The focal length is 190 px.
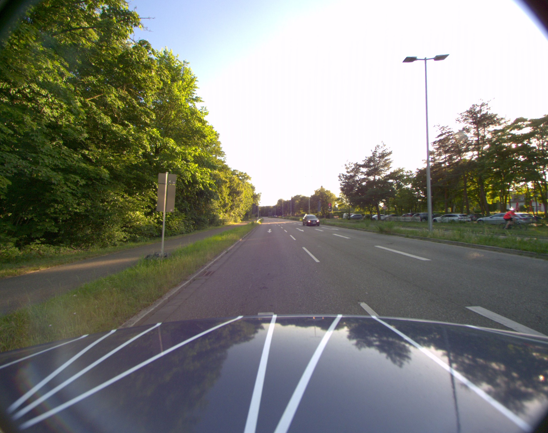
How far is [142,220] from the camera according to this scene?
11110mm

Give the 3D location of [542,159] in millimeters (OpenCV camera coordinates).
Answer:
(35907, -7897, 25854)

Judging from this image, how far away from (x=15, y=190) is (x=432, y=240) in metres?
17.7

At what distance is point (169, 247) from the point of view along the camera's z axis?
10.00m

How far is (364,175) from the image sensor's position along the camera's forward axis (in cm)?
3836

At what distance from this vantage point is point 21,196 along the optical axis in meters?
6.89

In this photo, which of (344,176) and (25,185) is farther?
(344,176)

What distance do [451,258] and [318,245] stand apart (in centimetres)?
527

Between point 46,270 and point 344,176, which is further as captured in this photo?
point 344,176

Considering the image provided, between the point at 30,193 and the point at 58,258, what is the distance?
2522mm

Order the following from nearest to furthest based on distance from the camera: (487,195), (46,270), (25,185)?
(46,270), (25,185), (487,195)

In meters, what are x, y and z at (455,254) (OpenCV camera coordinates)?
(6.73, 1.33, 7.16)

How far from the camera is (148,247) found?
10074 millimetres

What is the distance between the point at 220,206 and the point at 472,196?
2079 inches

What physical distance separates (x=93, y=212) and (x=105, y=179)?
153cm

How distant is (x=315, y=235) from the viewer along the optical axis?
599 inches

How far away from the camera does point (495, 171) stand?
2956cm

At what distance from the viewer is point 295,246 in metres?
10.2

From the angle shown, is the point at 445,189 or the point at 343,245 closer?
the point at 343,245

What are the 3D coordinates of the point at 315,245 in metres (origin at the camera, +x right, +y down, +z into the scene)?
(2.22, 1.44, 10.53)

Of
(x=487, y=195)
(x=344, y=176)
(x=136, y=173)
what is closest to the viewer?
(x=136, y=173)

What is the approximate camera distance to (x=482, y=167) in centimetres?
3192

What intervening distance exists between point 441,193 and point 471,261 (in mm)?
53870
